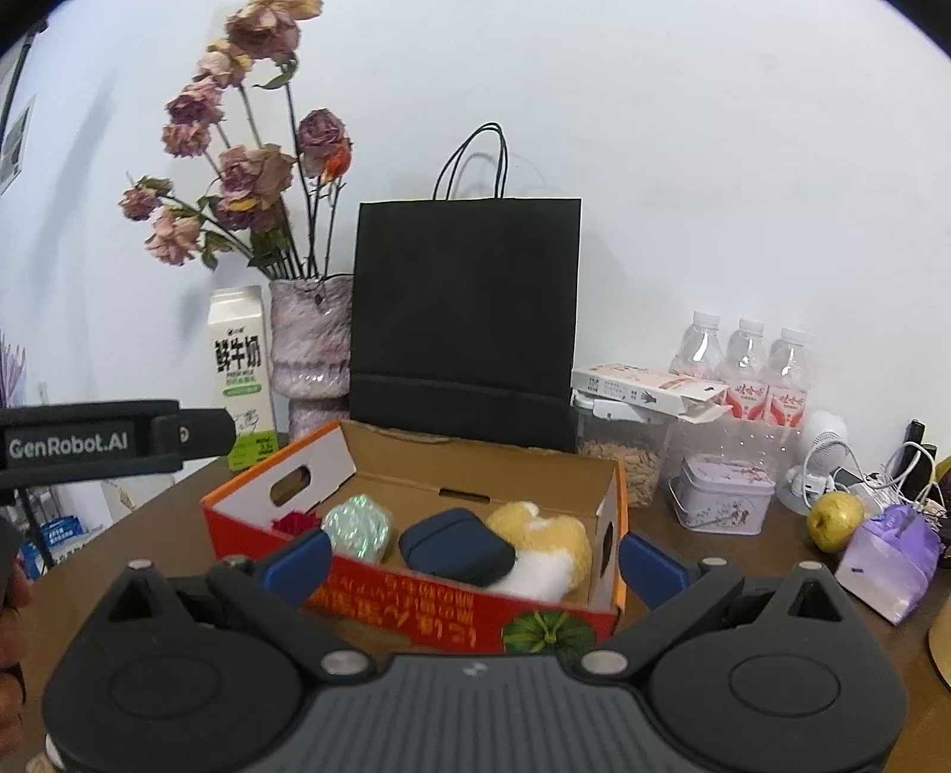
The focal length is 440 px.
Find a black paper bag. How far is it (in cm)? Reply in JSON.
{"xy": [467, 321], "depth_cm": 44.4}
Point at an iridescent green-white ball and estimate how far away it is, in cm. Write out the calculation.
Pixel: (357, 527)
Edge pixels: (330, 509), (386, 550)
Apparent size = sqrt((386 - 330)^2 + (550 - 509)^2) = 69 px
True size ≈ 5.8 cm
Depth = focal length * true size / apparent size = 440 * 5.8 / 69 = 37.0 cm
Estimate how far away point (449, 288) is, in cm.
43.9
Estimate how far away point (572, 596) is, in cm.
30.5
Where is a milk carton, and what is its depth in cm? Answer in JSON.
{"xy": [238, 375], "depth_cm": 48.3}
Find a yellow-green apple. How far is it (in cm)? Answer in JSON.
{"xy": [835, 521], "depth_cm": 34.4}
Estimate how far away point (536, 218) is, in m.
0.388
